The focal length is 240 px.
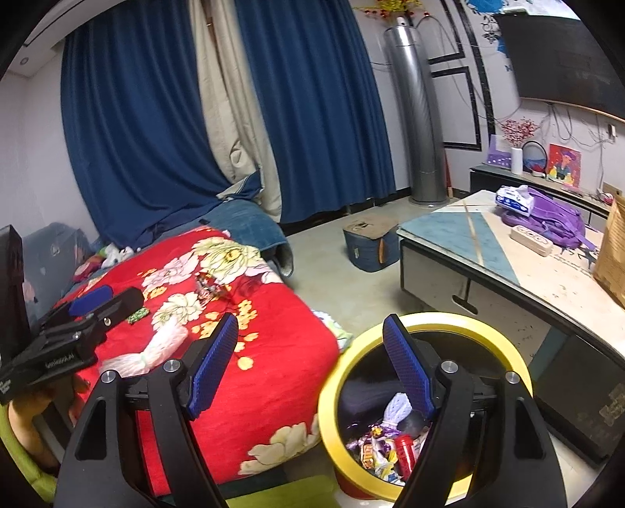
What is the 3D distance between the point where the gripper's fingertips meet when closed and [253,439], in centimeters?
17.3

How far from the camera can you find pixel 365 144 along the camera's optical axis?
1.985 meters

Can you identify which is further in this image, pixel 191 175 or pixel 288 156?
pixel 288 156

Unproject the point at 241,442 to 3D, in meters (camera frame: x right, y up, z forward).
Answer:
(-0.070, -0.190, 0.183)

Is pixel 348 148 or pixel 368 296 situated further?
pixel 348 148

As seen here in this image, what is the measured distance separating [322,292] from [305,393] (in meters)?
1.087

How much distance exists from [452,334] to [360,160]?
6.603 ft

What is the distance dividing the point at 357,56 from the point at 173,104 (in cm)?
159.3

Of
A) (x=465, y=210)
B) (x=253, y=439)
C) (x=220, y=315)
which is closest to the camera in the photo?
(x=253, y=439)

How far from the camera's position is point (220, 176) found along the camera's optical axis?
1.637m

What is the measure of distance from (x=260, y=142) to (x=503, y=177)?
1.808 metres

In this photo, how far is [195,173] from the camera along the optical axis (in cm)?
159.7

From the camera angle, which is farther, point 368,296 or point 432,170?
point 432,170

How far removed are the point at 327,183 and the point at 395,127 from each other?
96.9 cm

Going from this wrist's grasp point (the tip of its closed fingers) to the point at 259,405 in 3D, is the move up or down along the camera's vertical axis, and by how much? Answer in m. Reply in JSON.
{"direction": "down", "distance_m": 0.116}

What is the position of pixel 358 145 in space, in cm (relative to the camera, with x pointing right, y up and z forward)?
(43.1, 100.4, 198.4)

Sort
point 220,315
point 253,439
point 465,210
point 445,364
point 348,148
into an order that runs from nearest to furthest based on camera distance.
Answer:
point 445,364, point 253,439, point 220,315, point 465,210, point 348,148

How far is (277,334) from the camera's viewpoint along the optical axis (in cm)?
27.3

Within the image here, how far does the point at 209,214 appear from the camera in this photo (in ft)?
4.663

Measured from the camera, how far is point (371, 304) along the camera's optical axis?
1136 mm

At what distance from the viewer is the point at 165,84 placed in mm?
1186

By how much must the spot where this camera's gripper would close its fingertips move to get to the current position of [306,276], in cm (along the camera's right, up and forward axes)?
(-2.6, -8.5, 135.3)

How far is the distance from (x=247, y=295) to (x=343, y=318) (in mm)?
823

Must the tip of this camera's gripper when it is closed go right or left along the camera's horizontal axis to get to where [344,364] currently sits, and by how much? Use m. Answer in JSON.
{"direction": "right", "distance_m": 0.043}

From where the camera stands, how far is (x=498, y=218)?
0.705 m

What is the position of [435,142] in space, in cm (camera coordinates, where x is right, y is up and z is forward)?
(114.9, 105.5, 181.6)

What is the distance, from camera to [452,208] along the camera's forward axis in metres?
0.867
